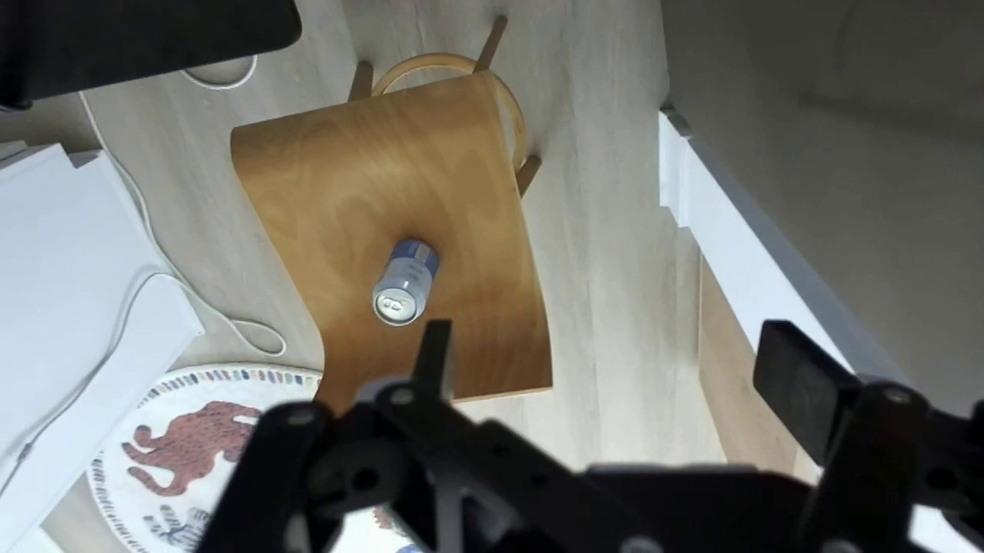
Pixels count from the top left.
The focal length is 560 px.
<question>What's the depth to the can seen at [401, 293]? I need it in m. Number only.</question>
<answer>0.707</answer>
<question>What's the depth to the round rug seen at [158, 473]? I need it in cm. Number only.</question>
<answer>170.8</answer>
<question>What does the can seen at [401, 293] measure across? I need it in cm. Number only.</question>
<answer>6.4</answer>
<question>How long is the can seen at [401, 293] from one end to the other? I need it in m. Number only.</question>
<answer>0.126</answer>
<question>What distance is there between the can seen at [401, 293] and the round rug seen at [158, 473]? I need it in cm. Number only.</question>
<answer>146.6</answer>
